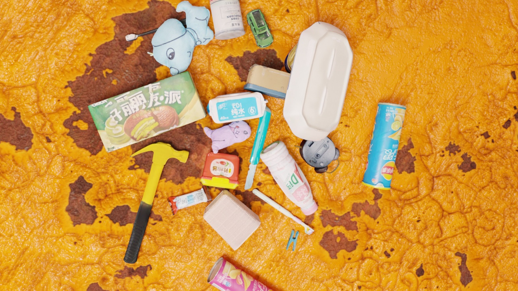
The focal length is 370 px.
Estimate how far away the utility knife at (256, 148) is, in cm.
91.9
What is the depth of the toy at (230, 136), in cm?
88.8
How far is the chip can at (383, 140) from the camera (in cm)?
93.0
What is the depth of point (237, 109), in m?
0.83
